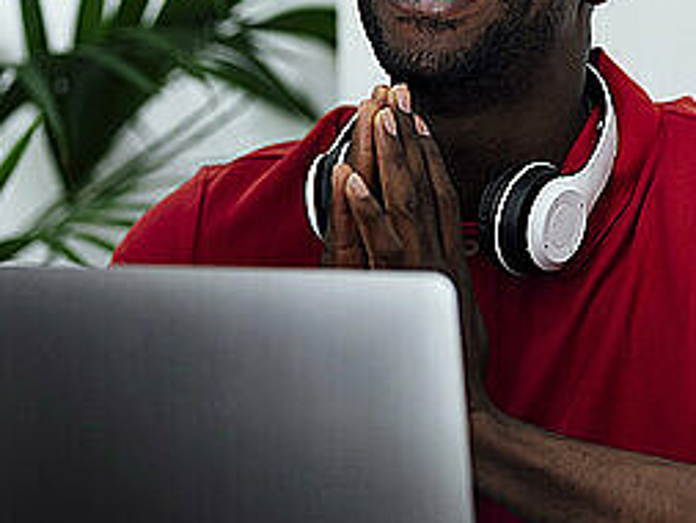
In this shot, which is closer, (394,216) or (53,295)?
(53,295)

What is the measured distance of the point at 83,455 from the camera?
1044mm

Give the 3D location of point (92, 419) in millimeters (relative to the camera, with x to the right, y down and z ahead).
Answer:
(-141, 87, 1035)

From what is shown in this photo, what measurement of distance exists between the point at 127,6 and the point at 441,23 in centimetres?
130

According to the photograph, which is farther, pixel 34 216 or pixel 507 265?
pixel 34 216

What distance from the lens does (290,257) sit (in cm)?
173

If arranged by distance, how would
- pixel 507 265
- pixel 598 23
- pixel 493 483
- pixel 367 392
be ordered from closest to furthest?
pixel 367 392 < pixel 493 483 < pixel 507 265 < pixel 598 23

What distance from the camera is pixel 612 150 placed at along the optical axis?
5.23 ft

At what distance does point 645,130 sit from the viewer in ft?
5.37

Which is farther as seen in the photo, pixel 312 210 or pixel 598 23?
pixel 598 23

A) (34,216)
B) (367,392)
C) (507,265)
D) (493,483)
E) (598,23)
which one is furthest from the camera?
(34,216)

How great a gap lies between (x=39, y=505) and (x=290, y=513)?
16cm

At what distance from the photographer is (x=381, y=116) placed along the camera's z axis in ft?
4.50

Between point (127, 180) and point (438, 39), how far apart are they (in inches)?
54.2

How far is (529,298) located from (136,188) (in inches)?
56.3

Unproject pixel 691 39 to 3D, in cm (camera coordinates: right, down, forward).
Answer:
(41, -27, 226)

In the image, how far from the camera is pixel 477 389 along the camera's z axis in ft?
4.05

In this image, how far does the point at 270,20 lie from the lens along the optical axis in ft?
9.39

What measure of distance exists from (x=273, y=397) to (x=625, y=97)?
77 cm

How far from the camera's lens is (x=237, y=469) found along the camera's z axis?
3.32 ft

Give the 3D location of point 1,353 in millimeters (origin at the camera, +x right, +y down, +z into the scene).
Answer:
(-194, 52, 1054)

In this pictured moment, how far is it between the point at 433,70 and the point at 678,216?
256 mm

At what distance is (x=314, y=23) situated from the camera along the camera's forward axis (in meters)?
2.88
